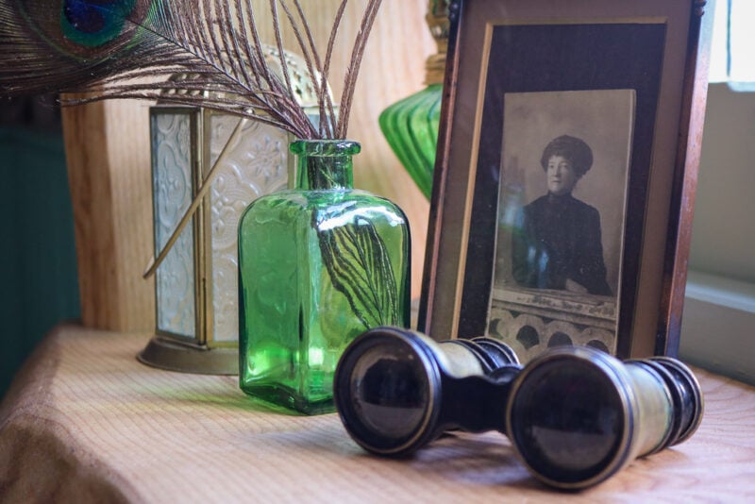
farther from lens, the green glass bottle at column 316, row 277 or the point at column 231, row 176 - the point at column 231, row 176
farther from lens, the sepia portrait photo at column 561, row 218 or the antique binoculars at column 515, row 401 - the sepia portrait photo
farther from lens, the brass lantern at column 209, row 219 or the point at column 652, row 138 - the brass lantern at column 209, row 219
farther from lens, the binocular lens at column 567, row 420 or the point at column 276, row 408 - the point at column 276, row 408
estimated depth of the point at column 272, row 263 - 58.7 cm
